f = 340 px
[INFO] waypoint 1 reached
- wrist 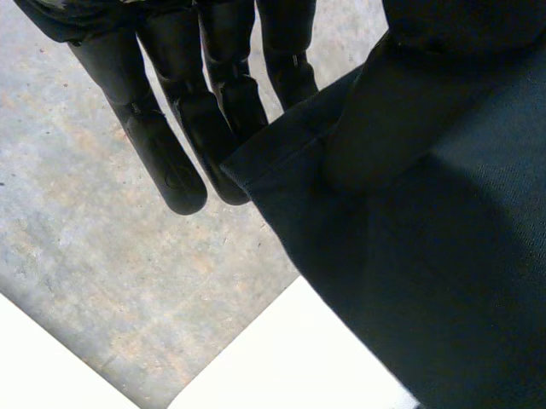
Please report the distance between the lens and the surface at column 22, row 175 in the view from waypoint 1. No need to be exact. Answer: 54 cm
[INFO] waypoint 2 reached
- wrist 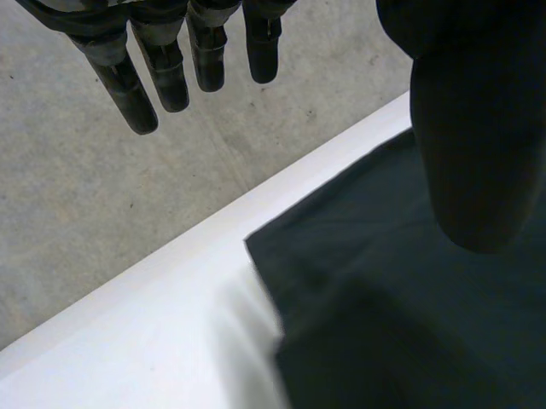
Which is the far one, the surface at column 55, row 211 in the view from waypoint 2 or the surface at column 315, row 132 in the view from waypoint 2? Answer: the surface at column 315, row 132 in the view from waypoint 2
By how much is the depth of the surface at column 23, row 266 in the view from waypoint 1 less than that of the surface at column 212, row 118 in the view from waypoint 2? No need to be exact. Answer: 12 cm
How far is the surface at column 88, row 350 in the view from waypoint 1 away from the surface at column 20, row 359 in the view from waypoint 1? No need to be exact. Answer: 10 cm
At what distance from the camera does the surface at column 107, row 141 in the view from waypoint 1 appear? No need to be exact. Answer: 56 cm
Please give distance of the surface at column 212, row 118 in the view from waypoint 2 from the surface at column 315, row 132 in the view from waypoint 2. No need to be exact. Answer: 23 cm
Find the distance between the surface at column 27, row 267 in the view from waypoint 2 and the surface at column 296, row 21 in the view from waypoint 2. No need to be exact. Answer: 70 cm
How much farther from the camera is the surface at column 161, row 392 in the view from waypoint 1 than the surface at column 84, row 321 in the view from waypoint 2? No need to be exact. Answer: 11 cm
